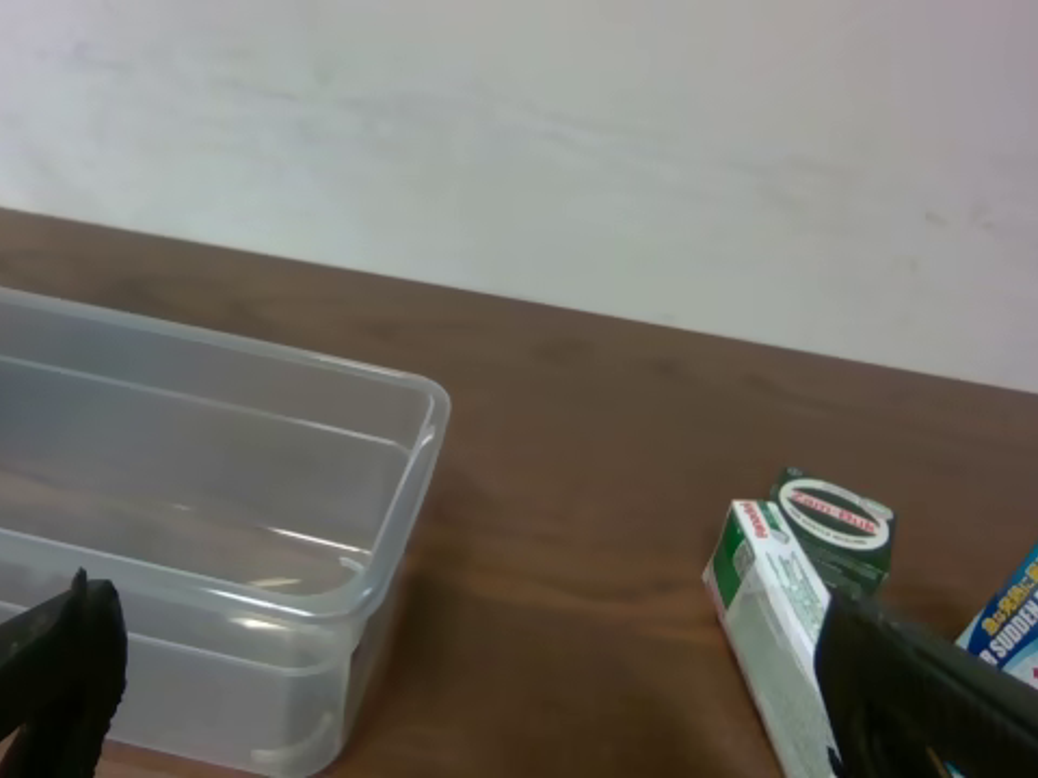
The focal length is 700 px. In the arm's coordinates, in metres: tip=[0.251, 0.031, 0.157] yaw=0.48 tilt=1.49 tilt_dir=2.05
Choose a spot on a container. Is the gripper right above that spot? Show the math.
Container: at (109, 498)
Going straight down, the gripper lands: below the image
Offset right in the image: about -0.164 m
Offset up in the image: about 0.202 m
Image right, in the arm's axes = (cos(yaw), sin(yaw)) = (cos(0.48), sin(0.48)) = (0.887, 0.462)
Image up, in the arm's axes = (-sin(yaw), cos(yaw)) = (-0.462, 0.887)
Move = offset right * image right + offset up * image up = -0.164 * (0.887, 0.462) + 0.202 * (-0.462, 0.887) = (-0.239, 0.103) m
Target = tip + move = (0.251, 0.031) + (-0.239, 0.103) = (0.012, 0.134) m
Length of the move = sqrt((-0.239)^2 + 0.103^2) = 0.260 m
Lined up (within 0.02 m)? 0.260 >= 0.02, so no
